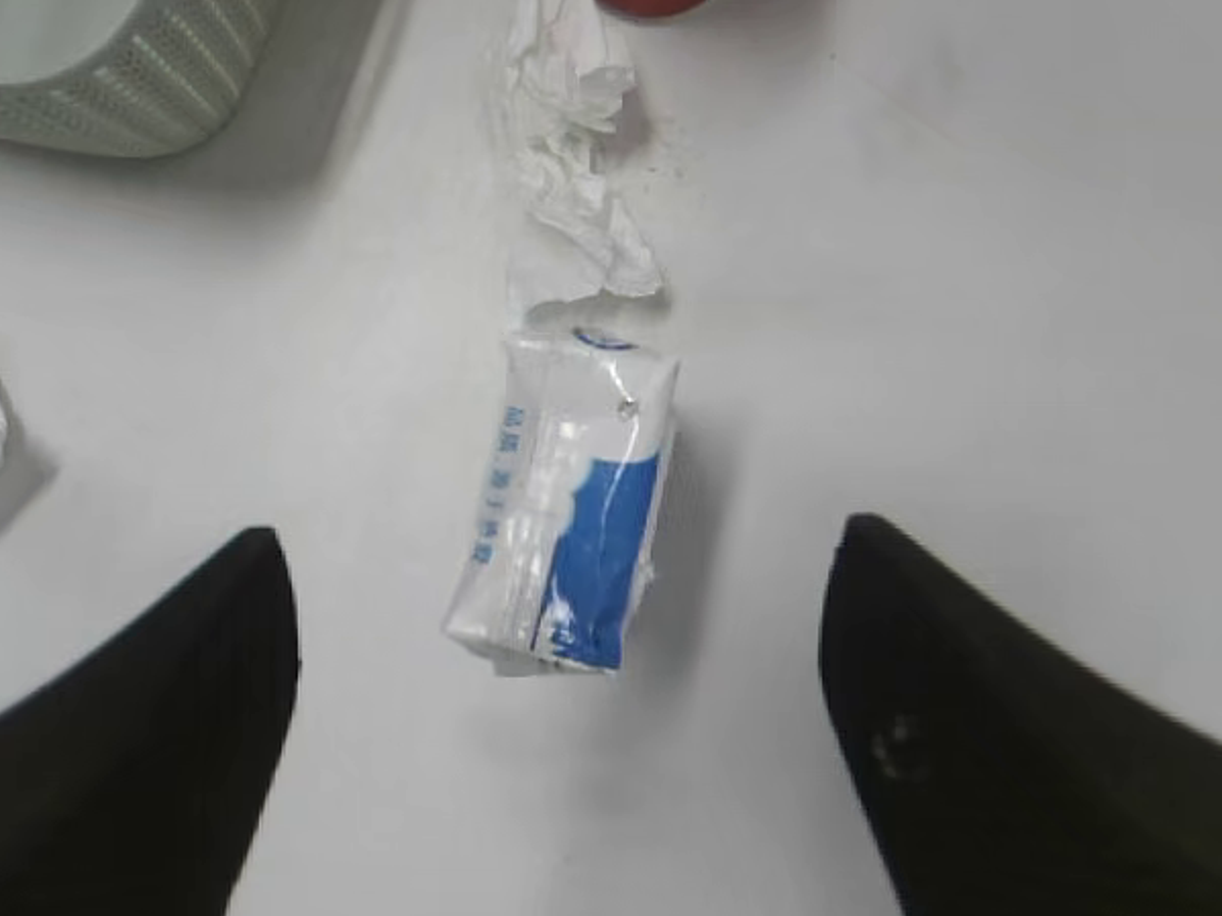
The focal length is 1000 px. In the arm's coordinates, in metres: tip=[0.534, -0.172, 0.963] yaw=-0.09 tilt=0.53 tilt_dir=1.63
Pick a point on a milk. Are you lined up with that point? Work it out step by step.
Milk: at (566, 504)
Spot straight below the gripper: (590, 560)
Gap right in the image ≈ -0.005 m
Gap up in the image ≈ 0.011 m
Image right, in the arm's axes = (cos(yaw), sin(yaw)) = (cos(-0.09), sin(-0.09)) = (0.996, -0.090)
Image up, in the arm's axes = (-sin(yaw), cos(yaw)) = (0.090, 0.996)
Move = gap right · image right + gap up · image up = -0.005 · (0.996, -0.090) + 0.011 · (0.090, 0.996) = (-0.004, 0.011) m
Goal = tip + move = (0.534, -0.172) + (-0.004, 0.011) = (0.530, -0.161) m
Distance to move = √((-0.004)² + 0.011²) = 0.012 m
Lined up (within 0.02 m)? 0.012 < 0.02, so yes
